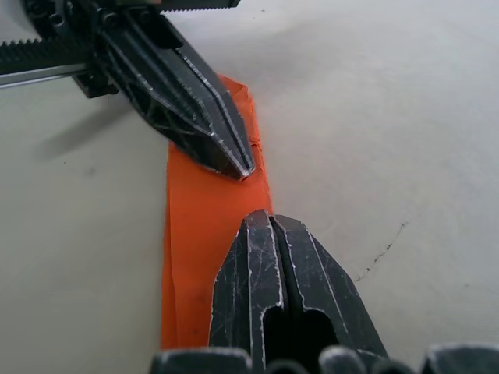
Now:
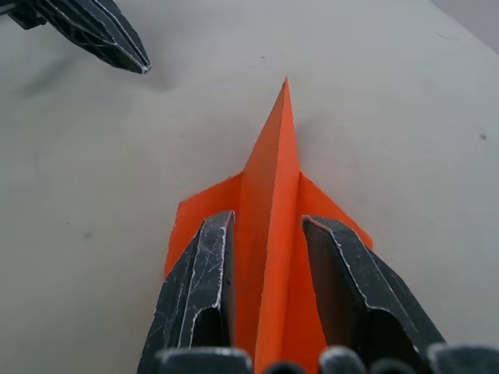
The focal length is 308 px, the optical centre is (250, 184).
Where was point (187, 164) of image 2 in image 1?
hidden
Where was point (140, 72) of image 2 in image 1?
moved
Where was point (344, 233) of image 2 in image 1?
on the gripper
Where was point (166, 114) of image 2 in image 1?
hidden
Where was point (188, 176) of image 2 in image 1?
hidden
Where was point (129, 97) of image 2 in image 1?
hidden
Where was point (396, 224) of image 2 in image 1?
[474, 139]
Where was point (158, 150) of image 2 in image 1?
hidden
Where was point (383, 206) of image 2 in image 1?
[453, 125]
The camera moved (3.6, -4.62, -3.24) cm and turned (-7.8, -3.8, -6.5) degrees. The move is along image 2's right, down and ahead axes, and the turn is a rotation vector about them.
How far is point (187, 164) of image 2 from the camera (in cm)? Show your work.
In image 1: hidden, so can't triangulate
Depth: about 17.1 cm
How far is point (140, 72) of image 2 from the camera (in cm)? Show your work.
In image 1: it moved, so can't triangulate
Depth: about 19.1 cm
